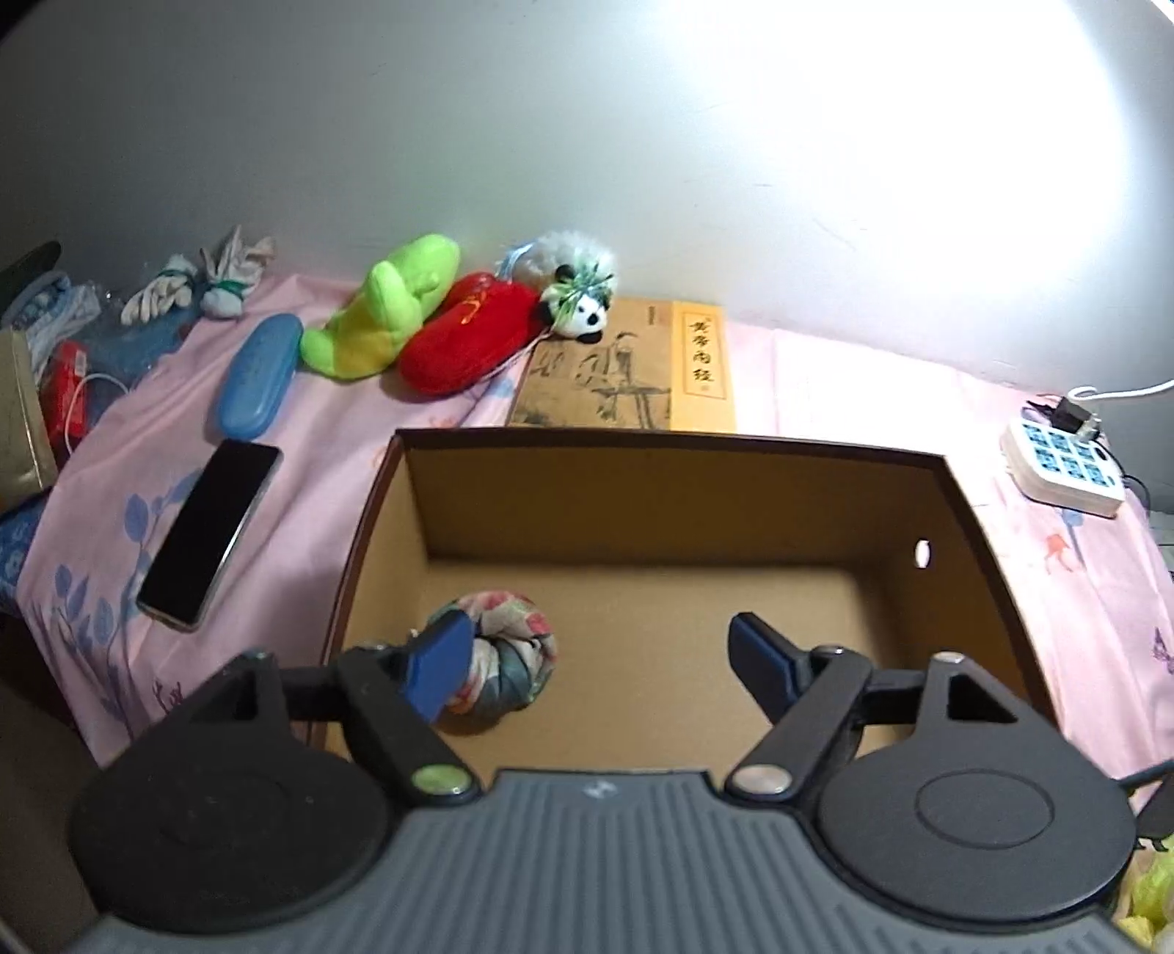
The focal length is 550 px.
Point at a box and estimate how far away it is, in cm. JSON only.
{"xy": [658, 372], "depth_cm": 47.6}
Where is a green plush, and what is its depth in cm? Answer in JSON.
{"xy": [405, 286], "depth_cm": 42.9}
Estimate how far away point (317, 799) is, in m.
0.05
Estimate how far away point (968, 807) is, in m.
0.04
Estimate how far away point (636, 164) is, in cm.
46.3
